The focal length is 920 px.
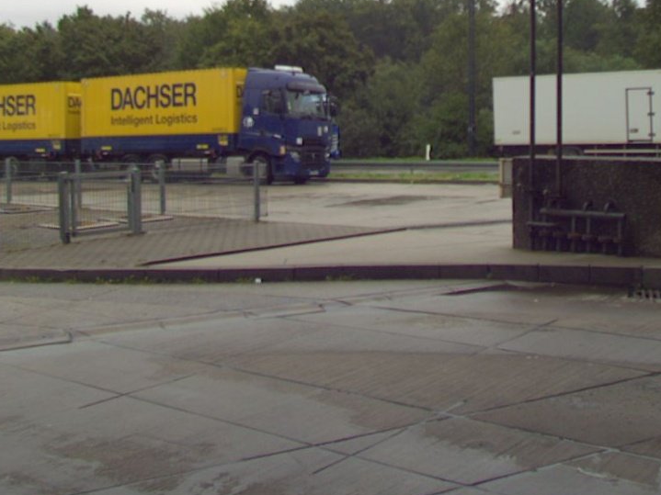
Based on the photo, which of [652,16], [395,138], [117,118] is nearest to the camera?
[117,118]

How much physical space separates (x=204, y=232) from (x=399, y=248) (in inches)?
131

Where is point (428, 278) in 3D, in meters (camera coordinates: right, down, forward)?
(1.02, 0.30, 9.64)

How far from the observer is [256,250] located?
11082 mm

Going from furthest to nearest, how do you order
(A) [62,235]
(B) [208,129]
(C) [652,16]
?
(C) [652,16]
(B) [208,129]
(A) [62,235]

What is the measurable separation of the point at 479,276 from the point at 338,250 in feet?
7.04

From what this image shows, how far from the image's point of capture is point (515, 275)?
9538 mm

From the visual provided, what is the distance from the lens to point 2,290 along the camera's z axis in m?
9.70

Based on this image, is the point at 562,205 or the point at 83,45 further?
the point at 83,45

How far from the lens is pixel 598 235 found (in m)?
10.2

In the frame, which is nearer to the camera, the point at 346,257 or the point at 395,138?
the point at 346,257

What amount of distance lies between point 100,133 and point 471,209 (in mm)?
19807

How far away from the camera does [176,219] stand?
15330mm

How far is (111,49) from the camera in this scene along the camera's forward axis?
5770 centimetres

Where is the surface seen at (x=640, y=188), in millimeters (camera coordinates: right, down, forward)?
(3332, -622, 9860)

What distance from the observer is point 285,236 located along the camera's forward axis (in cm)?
1274

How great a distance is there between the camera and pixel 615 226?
1010 centimetres

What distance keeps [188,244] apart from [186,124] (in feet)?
70.0

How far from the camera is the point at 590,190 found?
33.4 ft

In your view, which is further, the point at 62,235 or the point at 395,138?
the point at 395,138

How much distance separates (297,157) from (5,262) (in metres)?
20.1

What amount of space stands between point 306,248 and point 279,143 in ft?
63.7

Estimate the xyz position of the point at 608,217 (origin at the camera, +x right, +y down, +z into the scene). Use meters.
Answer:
(3.00, -0.32, 9.95)
